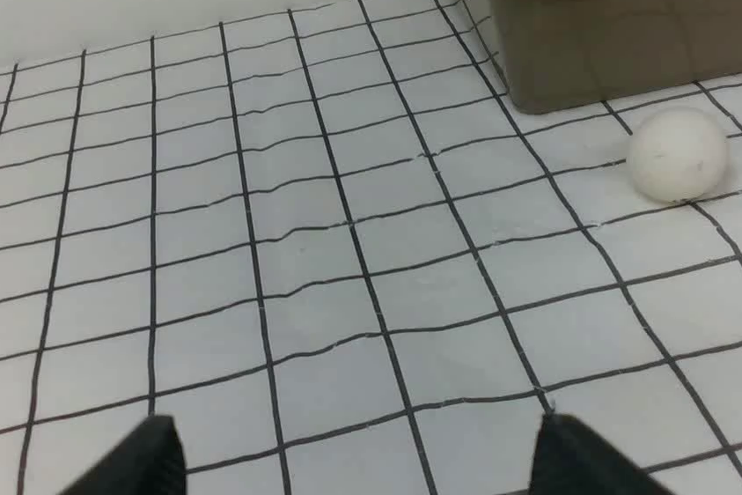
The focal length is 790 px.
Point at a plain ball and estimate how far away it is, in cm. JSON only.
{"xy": [679, 142], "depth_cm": 33.7}
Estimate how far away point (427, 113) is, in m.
0.435
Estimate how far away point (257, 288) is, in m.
0.350
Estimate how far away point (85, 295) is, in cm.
36.2
